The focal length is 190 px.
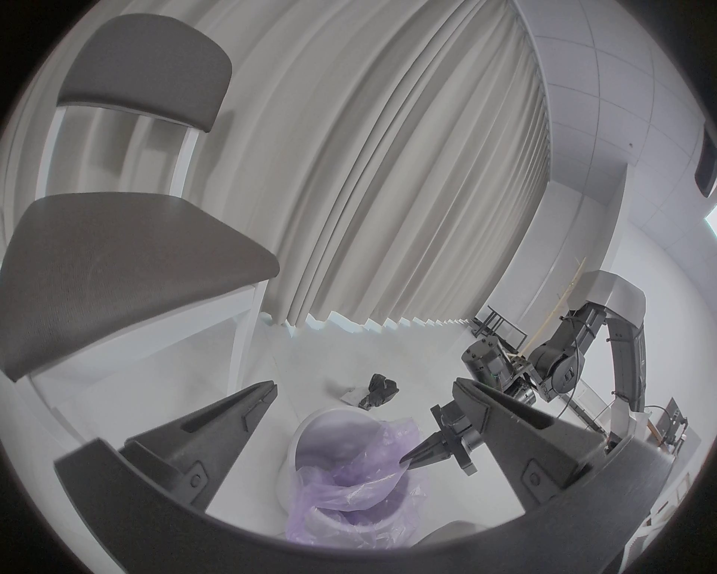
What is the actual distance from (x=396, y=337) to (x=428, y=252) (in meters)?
0.597

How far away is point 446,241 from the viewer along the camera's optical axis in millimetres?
1172

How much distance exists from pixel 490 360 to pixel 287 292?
683 millimetres

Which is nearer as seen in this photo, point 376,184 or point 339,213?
point 339,213

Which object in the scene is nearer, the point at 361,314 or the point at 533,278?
the point at 361,314

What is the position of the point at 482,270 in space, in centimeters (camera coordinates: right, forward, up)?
(139.9, 194.0, 19.8)

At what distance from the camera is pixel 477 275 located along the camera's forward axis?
74.66 inches

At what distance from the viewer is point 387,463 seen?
296mm

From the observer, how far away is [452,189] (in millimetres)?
936

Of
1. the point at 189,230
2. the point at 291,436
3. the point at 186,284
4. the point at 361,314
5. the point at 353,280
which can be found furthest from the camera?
the point at 361,314

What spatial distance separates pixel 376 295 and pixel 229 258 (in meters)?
0.871

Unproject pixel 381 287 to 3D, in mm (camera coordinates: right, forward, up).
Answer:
(125, 1026, 2)

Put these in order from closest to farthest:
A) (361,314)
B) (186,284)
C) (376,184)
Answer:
(186,284) < (376,184) < (361,314)

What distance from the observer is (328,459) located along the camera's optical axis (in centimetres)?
34.8

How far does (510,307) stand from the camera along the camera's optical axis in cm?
251.9

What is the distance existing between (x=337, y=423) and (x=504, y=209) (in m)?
2.119

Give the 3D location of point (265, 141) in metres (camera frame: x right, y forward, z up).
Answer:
(-0.263, 0.432, 0.417)

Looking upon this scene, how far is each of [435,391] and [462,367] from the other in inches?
21.33

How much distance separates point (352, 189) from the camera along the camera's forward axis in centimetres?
63.0

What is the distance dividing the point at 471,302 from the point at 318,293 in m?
2.169

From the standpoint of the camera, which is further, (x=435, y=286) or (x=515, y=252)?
(x=515, y=252)

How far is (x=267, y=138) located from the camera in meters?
0.430

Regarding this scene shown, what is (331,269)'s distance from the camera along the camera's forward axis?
86.4cm
